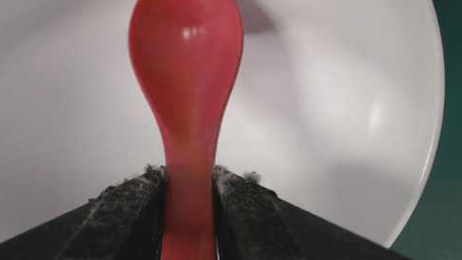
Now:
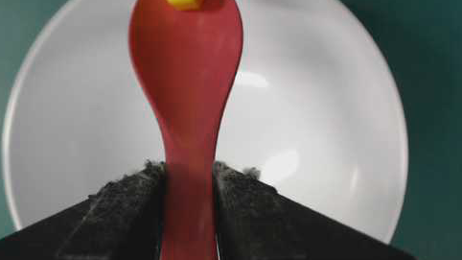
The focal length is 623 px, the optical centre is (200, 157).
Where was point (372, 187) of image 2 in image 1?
[397, 125]
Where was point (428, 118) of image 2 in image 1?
out of view
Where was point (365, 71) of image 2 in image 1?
out of view
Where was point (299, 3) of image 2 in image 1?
out of view
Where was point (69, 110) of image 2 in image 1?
[14, 28]
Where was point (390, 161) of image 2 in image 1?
[424, 94]
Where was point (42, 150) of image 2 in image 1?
out of view
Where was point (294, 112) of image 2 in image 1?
[299, 25]
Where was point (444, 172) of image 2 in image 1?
out of view
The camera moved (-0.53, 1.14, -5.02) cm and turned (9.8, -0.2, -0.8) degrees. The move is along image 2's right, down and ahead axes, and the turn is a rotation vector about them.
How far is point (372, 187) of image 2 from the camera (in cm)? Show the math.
Same point in image 1: (397, 125)
Lens distortion: small
Corrected for the turn = (397, 125) rotated by (-9.8, 0.2, 0.8) degrees = (400, 235)
Disparity in y = 235 - 187 = 48 px
Pixels from centre = 235 - 157 = 78 px
Depth = (focal length * move down - pixels from centre * move ahead) / disparity = (623 * 1.14 - 78 * (-5.02)) / 48 = (710.22 - (-391.56)) / 48 = 1101.78 / 48 = 23.0 cm
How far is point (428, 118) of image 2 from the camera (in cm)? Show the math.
Same point in image 1: out of view, so can't triangulate
Depth ~ 27.7 cm
